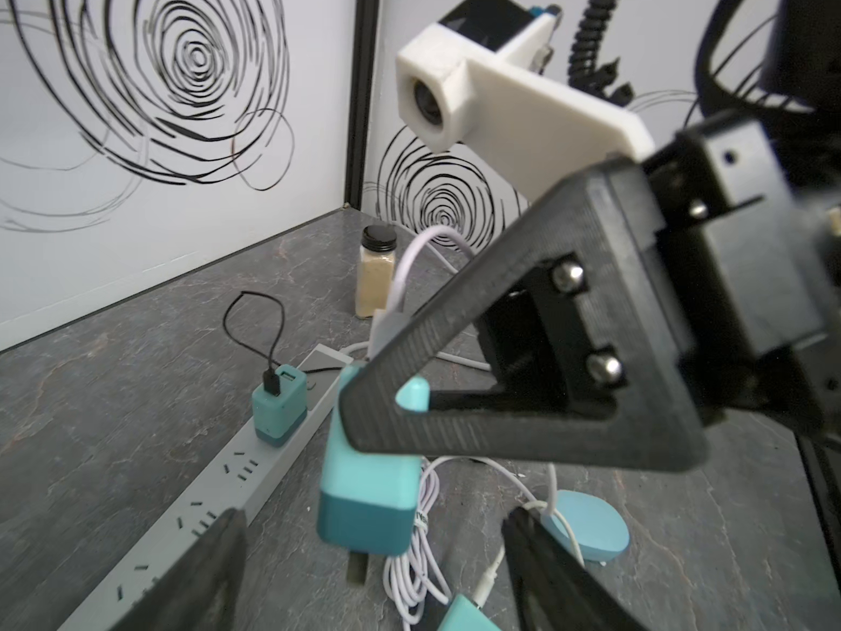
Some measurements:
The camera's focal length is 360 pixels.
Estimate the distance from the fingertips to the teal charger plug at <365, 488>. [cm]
1.3 cm
